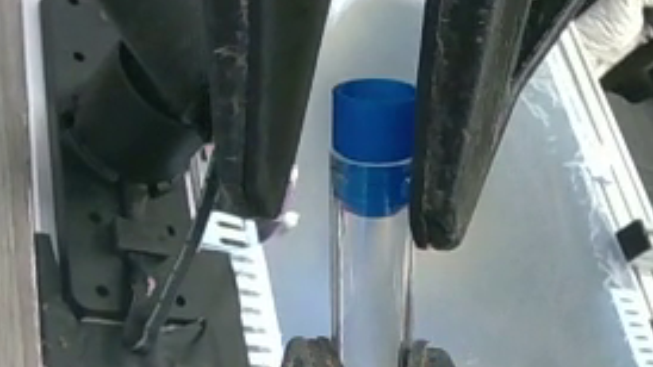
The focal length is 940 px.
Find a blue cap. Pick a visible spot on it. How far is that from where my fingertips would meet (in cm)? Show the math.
Where the fingertips would meet: pixel (377, 360), depth ~ 14.9 cm
Blue cap: pixel (372, 108), depth ~ 12.4 cm
Ahead = object depth - fingertip depth = 12.4 - 14.9 = -2.5 cm
Right of the fingertips ~ 0.0 cm
Down from the fingertips ~ -3.6 cm
Straight-line distance = sqrt(ahead**2 + right**2 + down**2) = sqrt((-2.5)**2 + 0.0**2 + (-3.6)**2) = 4.4 cm
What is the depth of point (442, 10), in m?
0.11
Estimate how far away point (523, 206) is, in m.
0.73
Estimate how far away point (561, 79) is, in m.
0.90
